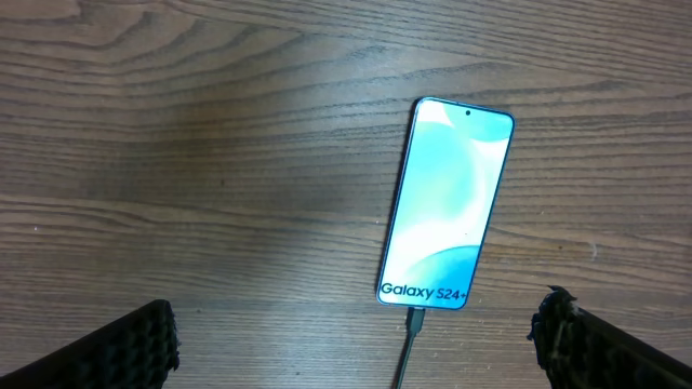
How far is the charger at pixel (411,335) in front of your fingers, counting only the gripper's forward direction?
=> 13.7 centimetres
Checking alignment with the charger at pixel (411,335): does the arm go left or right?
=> right
